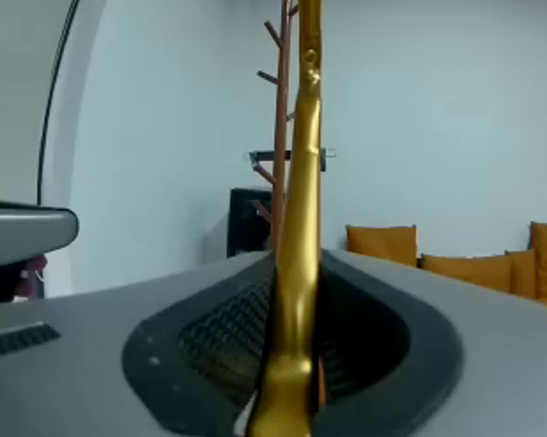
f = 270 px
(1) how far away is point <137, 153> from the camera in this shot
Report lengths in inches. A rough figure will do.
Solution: 46 in.
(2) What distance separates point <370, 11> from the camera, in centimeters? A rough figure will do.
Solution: 133 cm.
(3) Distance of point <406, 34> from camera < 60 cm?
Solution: No.
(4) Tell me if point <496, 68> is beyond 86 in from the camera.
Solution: No.
